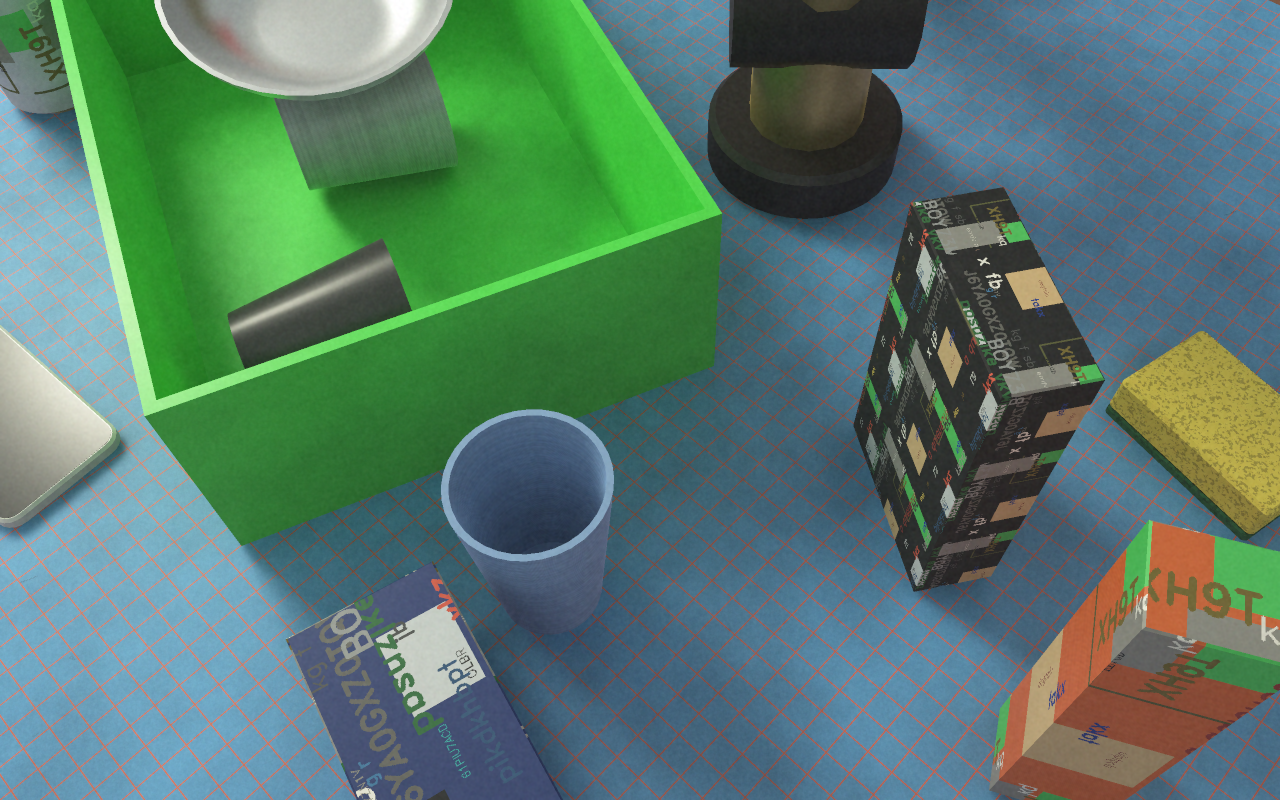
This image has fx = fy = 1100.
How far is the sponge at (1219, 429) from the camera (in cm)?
54.6
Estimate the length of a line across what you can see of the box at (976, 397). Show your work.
Actual size ≈ 14.3 cm
Edge pixels: (909, 210), (1021, 521)
Size in the image = √((1021 - 909)² + (521 - 210)²) = 331 px
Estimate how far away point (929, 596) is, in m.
0.522
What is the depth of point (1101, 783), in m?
0.426
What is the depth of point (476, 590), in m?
0.530
